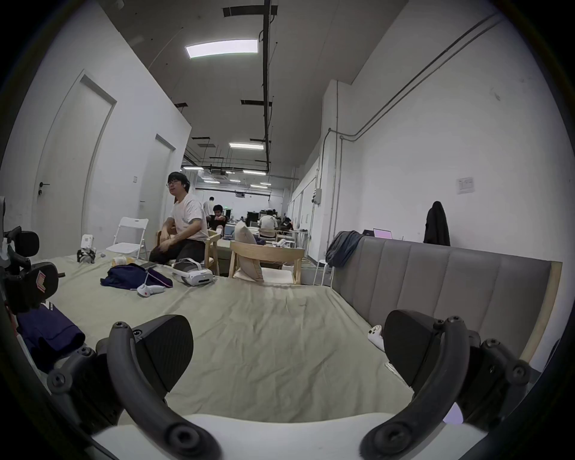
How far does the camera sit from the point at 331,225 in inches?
150.84

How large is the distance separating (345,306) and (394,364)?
0.844 meters

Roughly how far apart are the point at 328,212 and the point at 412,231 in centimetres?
216.7

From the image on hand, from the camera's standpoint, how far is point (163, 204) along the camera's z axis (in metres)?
3.090

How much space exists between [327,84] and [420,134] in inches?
143.91

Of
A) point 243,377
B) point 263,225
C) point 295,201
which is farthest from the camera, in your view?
point 295,201

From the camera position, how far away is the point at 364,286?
0.723 m

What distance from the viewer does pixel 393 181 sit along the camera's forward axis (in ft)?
7.517

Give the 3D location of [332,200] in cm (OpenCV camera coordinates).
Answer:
(105.5, -70.5, 383.3)

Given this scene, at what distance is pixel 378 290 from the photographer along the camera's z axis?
612 mm

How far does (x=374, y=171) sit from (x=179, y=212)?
3.212m

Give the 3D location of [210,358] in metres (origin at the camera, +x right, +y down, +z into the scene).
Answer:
(-0.208, 0.347, 0.344)

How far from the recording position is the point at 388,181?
2.421 m

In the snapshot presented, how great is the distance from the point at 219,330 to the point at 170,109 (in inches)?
157.61

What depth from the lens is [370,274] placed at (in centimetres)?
68.3

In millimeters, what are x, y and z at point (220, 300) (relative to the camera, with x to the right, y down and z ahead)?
(-309, 324, 708)

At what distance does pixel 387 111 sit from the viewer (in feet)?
7.425

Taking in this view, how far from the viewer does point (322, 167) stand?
4326mm

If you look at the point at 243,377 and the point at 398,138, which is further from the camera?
the point at 398,138

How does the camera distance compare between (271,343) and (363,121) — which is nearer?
(271,343)

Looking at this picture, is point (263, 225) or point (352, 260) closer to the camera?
point (352, 260)

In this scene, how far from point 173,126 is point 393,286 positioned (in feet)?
14.217

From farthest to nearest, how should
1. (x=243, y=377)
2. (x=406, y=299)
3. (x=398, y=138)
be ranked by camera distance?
(x=398, y=138)
(x=406, y=299)
(x=243, y=377)
